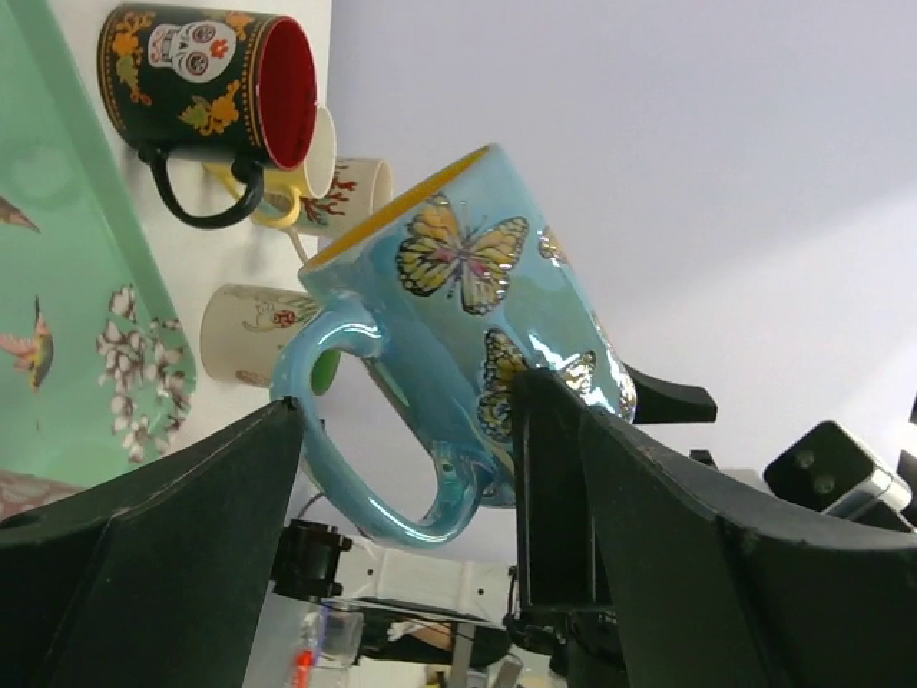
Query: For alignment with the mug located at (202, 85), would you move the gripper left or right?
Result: left
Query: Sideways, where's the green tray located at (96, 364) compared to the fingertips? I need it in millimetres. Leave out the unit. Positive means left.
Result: +251
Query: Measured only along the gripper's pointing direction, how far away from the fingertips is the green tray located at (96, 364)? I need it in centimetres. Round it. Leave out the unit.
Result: 16
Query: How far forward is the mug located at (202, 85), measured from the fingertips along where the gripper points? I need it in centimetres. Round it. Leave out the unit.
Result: 27
